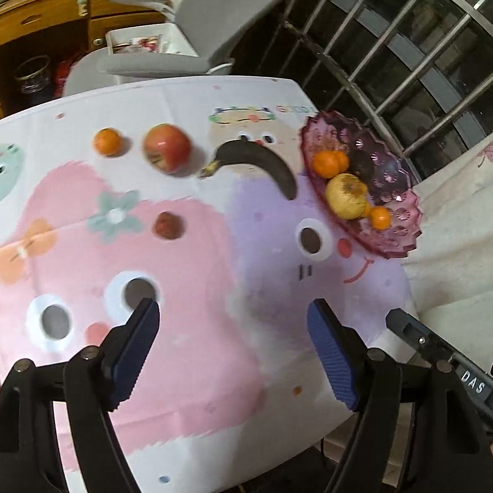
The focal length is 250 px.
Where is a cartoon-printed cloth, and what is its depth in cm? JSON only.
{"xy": [191, 288], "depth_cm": 29.4}
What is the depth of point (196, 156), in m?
0.36
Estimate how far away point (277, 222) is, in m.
0.36
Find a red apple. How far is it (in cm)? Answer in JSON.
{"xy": [167, 153], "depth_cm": 28.8}
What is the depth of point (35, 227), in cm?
25.8
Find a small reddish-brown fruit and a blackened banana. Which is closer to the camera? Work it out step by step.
Small reddish-brown fruit: pixel (168, 226), depth ≈ 28.6 cm
Blackened banana: pixel (257, 160), depth ≈ 36.6 cm
Comparison: 28.6 < 36.6
Closer to the camera: small reddish-brown fruit
